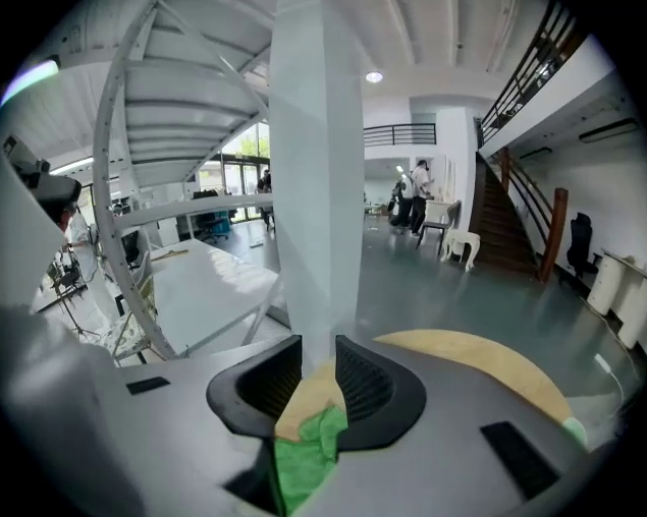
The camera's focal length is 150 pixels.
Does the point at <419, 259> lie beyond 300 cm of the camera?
no

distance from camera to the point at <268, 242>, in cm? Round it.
270 cm

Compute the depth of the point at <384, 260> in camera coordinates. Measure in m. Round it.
1.94 m

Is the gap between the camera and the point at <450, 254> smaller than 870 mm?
no

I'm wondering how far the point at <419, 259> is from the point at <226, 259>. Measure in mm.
2188 mm

